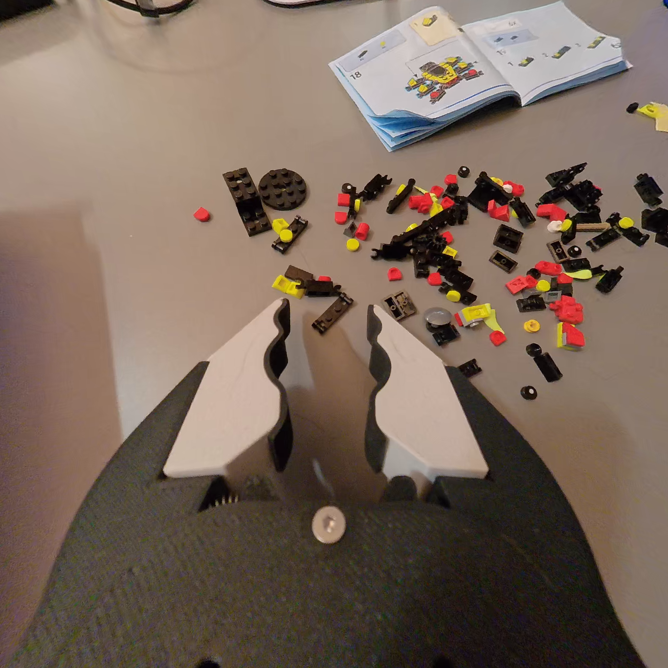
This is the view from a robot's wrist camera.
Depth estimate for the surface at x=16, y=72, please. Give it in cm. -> 20.5 cm
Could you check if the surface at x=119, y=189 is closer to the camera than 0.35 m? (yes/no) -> yes
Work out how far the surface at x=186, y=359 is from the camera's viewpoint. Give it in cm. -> 15.4 cm
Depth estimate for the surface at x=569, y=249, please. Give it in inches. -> 7.5 in
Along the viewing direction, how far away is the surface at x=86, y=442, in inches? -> 5.4 in
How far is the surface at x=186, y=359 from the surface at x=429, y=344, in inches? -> 5.5 in
